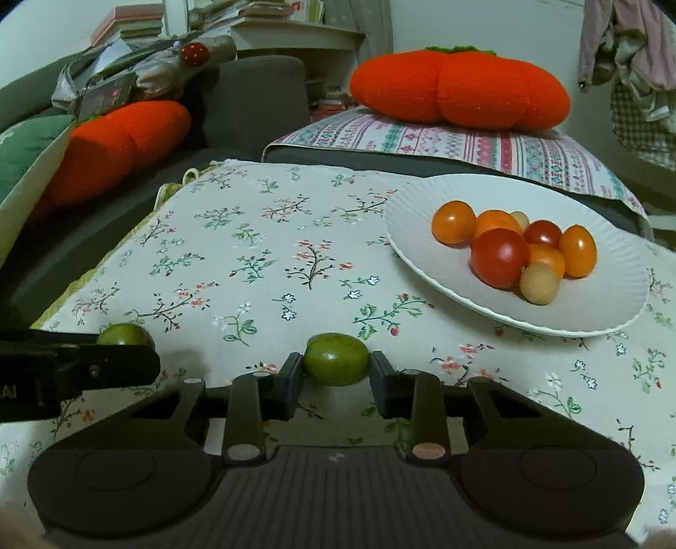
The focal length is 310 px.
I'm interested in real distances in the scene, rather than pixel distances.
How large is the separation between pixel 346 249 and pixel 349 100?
164.7 centimetres

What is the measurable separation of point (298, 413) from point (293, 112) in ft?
1.818

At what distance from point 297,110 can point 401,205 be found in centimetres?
43.4

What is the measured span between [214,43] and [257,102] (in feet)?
0.605

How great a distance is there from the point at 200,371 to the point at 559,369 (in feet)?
0.694

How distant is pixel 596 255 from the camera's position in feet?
0.547

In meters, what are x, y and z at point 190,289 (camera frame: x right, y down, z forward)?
(-0.115, 0.002, 0.232)

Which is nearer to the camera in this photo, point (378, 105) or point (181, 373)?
point (181, 373)

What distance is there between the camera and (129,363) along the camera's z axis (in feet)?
0.355

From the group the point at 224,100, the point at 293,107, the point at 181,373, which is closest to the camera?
the point at 181,373

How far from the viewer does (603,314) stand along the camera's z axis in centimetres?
13.3

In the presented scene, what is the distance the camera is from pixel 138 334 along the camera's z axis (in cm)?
12.5

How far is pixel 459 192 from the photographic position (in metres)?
0.262

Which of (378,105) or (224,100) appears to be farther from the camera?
(224,100)

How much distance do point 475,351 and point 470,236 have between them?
0.090 meters

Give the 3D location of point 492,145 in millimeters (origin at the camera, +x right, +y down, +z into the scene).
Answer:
(193, -174, 325)

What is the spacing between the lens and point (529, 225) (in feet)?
0.697

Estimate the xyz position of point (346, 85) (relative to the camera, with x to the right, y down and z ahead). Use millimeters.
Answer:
(64, -1175, 1564)

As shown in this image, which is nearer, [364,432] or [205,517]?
[205,517]

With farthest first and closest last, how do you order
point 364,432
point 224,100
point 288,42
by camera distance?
point 288,42
point 224,100
point 364,432

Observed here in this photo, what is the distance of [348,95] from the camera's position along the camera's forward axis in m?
1.567

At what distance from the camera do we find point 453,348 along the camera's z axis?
168 mm

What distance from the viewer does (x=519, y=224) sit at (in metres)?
0.205
